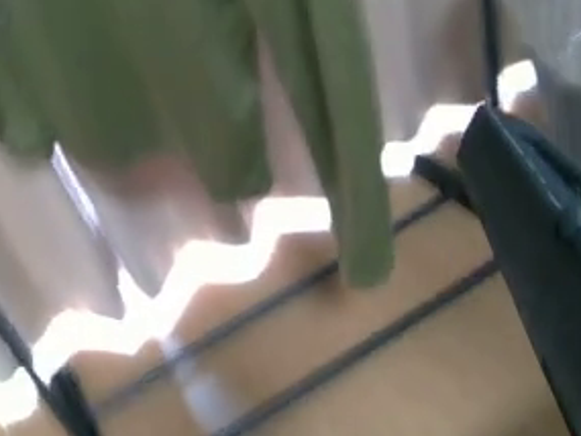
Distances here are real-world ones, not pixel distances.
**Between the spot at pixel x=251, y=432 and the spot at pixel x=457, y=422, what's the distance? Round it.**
28cm

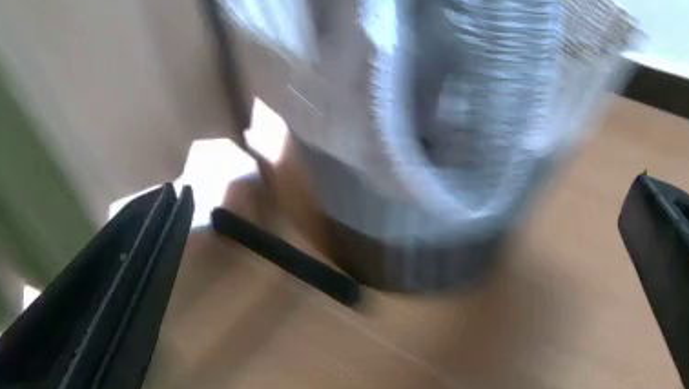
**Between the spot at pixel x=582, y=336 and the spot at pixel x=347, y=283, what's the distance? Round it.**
41cm

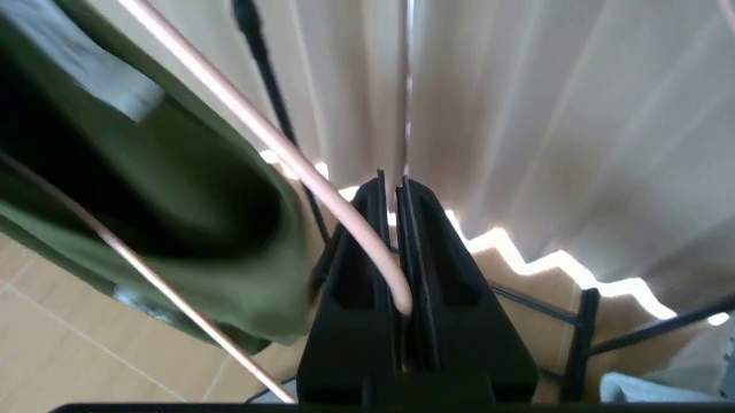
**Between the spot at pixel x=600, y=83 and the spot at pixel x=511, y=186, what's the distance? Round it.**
34cm

